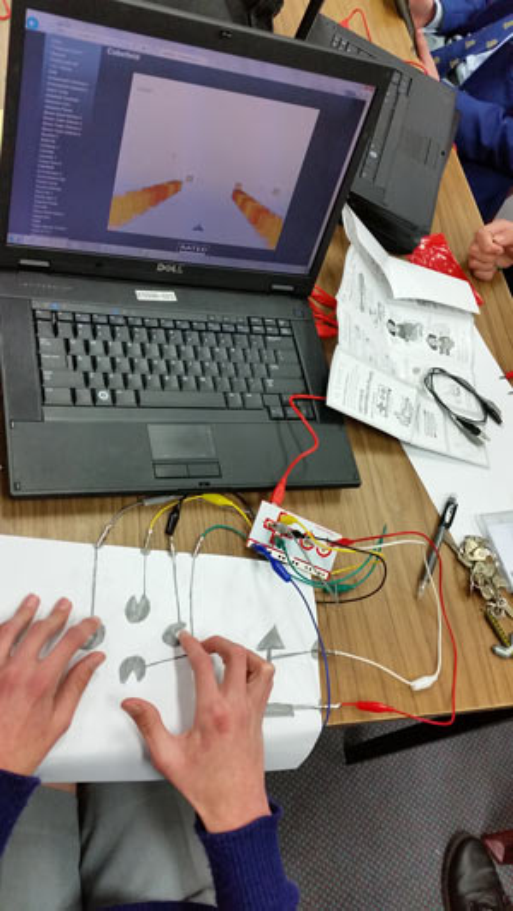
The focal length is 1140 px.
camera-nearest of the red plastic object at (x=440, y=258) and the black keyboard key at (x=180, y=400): The black keyboard key
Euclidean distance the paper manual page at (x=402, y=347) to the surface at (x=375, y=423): 5 inches
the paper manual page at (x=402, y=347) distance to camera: 51 inches
